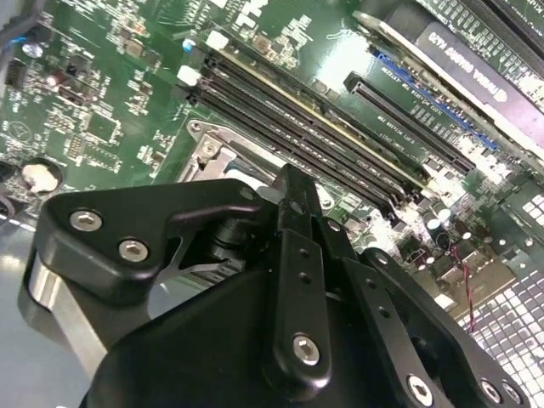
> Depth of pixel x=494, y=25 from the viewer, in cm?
16.1 cm
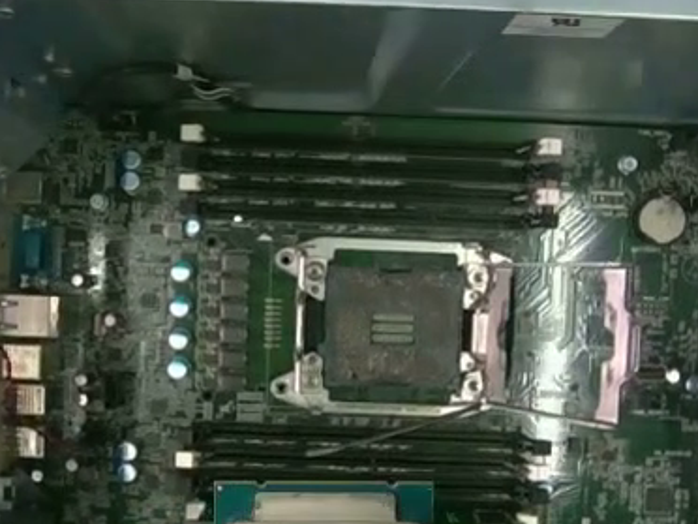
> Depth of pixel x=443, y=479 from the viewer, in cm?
32.6 cm
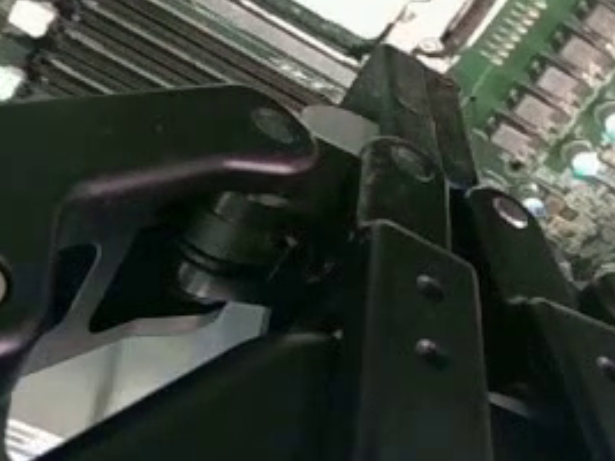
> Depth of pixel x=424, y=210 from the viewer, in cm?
11.3 cm
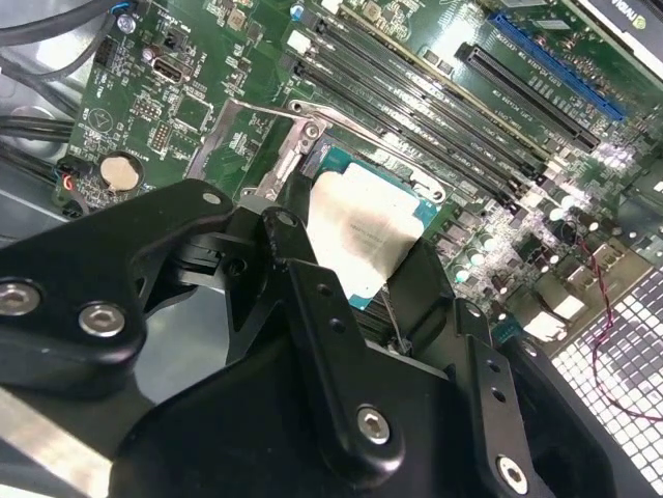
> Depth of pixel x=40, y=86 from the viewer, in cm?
22.0 cm
